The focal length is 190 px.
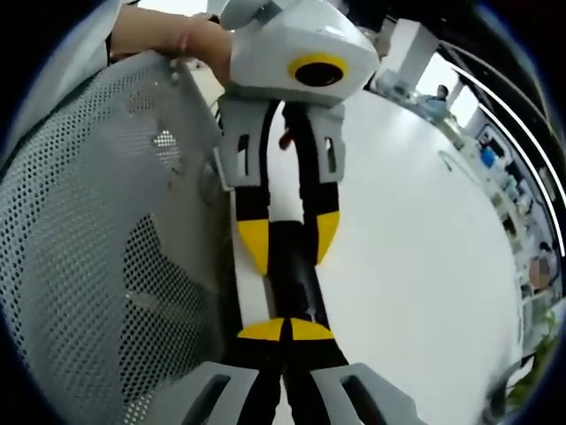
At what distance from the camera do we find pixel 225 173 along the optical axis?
0.107 metres

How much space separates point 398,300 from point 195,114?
0.294m

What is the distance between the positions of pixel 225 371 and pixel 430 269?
0.830 ft

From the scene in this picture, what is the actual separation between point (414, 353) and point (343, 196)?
0.203 m

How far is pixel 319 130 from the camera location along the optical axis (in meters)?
0.115

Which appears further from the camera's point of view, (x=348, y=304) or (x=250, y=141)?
(x=348, y=304)

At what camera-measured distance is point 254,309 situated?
0.432 feet

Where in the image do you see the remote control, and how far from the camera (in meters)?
(292, 275), 0.135 meters

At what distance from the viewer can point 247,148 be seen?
10.6cm

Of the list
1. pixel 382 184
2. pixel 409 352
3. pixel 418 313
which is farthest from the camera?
pixel 382 184

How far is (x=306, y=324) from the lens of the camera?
0.097 meters

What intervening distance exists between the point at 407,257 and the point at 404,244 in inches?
0.65

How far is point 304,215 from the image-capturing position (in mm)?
149

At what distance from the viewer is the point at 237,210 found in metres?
0.115

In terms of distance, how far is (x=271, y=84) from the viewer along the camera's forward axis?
2.93 inches

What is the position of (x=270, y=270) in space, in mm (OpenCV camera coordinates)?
(-11, 32, 140)

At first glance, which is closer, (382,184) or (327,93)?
(327,93)

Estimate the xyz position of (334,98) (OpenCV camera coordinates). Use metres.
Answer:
(0.031, -0.080, 0.092)
